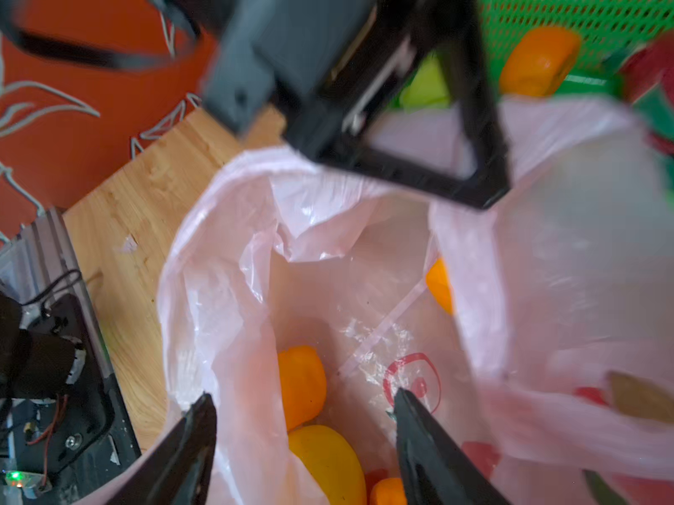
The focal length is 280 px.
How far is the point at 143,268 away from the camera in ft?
1.18

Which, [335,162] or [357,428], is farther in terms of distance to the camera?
[357,428]

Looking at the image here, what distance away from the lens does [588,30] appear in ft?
1.11

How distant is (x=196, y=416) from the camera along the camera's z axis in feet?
0.25

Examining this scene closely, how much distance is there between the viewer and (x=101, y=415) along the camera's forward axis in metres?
0.28

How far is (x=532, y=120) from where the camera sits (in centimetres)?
11.3

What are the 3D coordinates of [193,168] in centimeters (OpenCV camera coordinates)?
(-23.2, -12.7, 43.1)

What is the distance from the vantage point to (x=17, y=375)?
0.24 meters

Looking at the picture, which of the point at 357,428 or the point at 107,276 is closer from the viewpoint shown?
the point at 357,428

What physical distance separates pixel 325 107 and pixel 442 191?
5.5 cm

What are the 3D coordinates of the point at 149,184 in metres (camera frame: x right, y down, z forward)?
(-0.311, -0.105, 0.433)

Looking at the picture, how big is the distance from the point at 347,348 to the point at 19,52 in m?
0.56

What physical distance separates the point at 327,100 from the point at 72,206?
624 mm

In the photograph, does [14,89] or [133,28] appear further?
[133,28]

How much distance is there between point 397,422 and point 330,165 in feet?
0.28

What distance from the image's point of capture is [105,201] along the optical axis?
1.420 feet

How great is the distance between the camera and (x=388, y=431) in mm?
247
